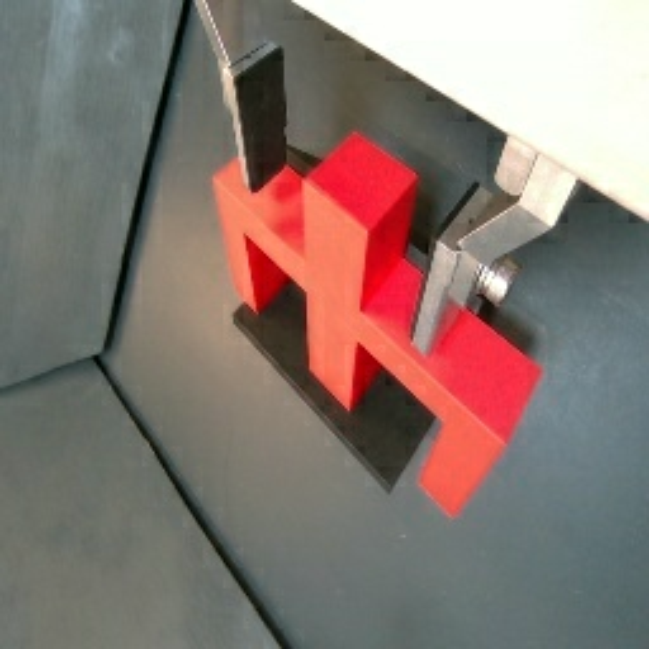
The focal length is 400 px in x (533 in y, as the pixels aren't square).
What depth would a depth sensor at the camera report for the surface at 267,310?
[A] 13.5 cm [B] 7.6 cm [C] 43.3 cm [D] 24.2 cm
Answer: [D]
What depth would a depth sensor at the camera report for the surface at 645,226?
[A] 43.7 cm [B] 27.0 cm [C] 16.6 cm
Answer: [C]
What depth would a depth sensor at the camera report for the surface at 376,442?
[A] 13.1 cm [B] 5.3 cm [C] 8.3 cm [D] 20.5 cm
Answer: [D]
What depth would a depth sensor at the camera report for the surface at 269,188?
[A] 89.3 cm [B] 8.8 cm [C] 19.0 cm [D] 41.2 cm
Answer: [C]
